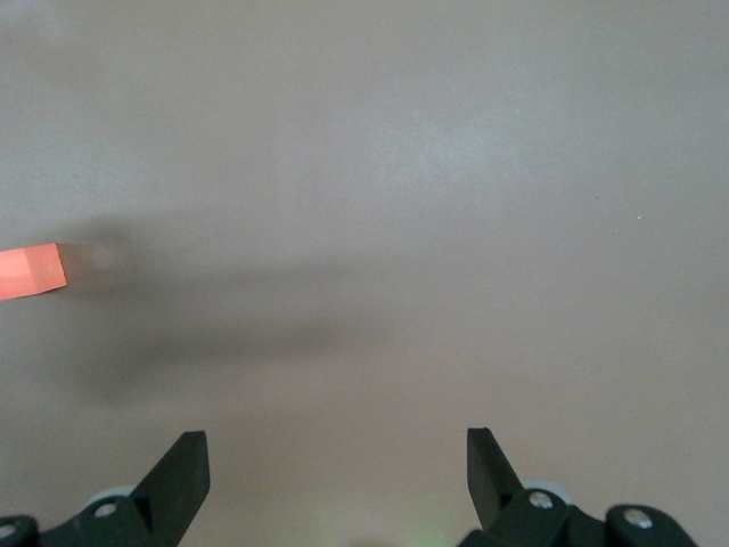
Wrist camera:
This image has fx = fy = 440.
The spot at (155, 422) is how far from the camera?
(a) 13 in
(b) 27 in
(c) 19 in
(b)
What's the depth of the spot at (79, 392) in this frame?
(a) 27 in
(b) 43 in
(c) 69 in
(a)
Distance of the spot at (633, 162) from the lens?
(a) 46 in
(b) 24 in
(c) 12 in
(b)
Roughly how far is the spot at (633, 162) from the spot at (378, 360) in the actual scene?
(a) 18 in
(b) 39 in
(a)
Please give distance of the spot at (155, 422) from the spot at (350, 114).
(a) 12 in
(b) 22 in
(b)
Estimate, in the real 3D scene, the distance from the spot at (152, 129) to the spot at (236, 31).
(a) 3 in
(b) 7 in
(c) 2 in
(b)
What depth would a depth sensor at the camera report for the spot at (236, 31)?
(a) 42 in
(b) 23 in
(b)
